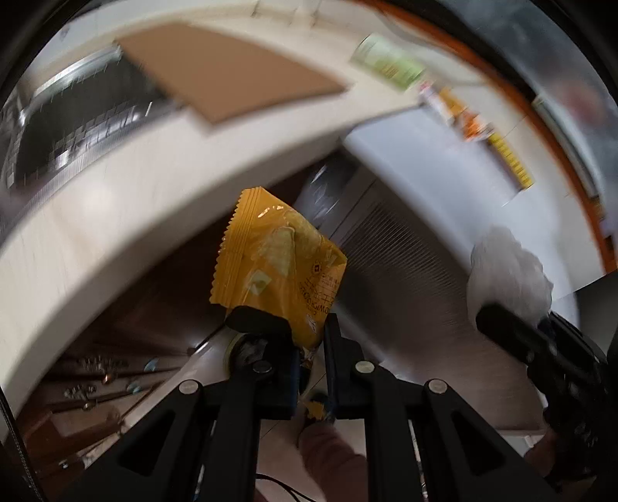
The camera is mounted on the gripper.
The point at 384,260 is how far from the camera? It's about 0.285 metres away.
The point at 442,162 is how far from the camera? It's about 0.216 metres away.
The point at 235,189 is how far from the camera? It's about 0.145 metres away.
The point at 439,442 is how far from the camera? It's about 0.043 metres away.
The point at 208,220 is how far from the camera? It's about 0.148 metres away.
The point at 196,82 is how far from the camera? It's about 0.149 metres away.
